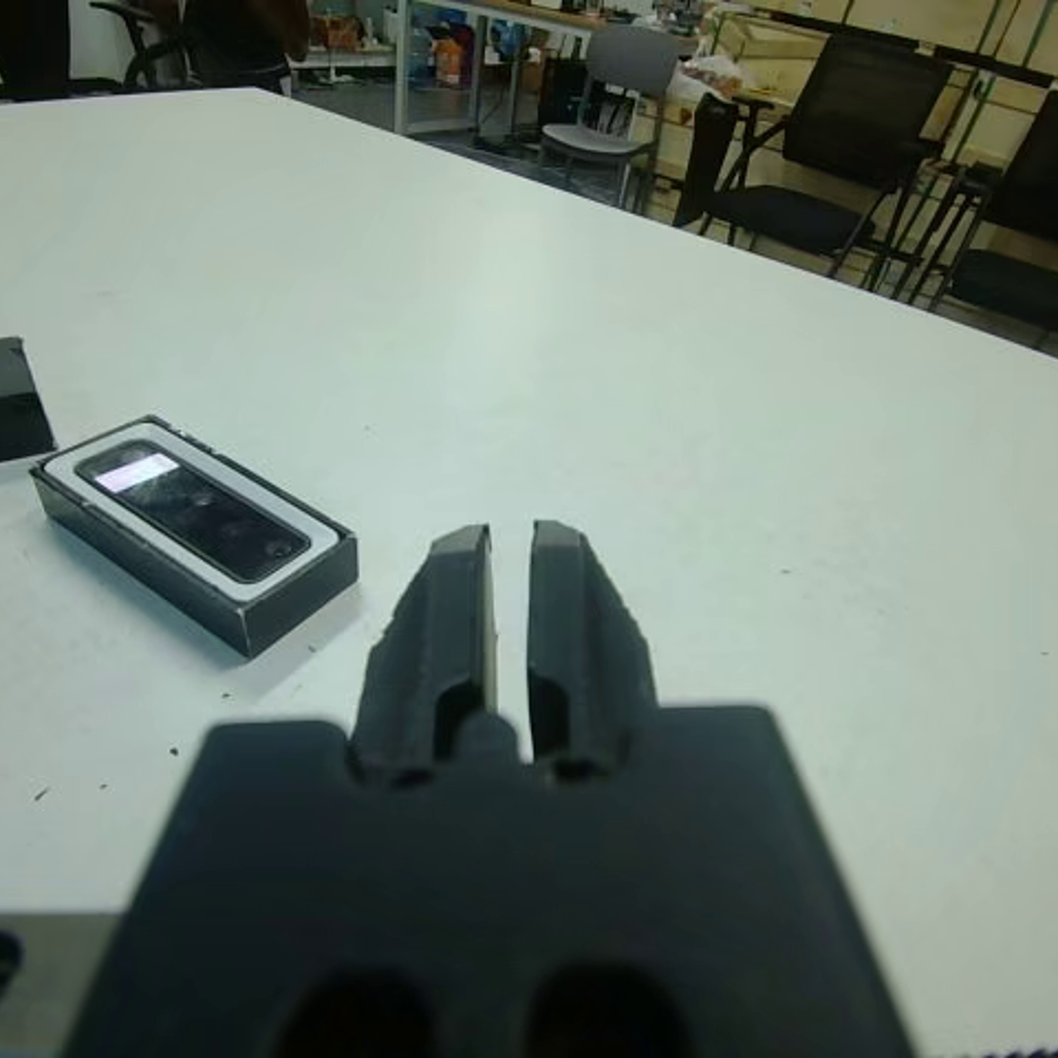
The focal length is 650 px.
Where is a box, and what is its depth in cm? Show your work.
Position in the image: (139, 479)
Opposite edges: (150, 586), (237, 464)
Apparent span = √((237 - 150)² + (586 - 464)²) = 150 px
True span ≈ 5.3 cm
Distance from the camera = focal length × true span / apparent span = 650 × 5.3 / 150 = 23.0 cm
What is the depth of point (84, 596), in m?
0.215
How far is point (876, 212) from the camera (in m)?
2.187
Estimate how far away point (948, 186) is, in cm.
205.9
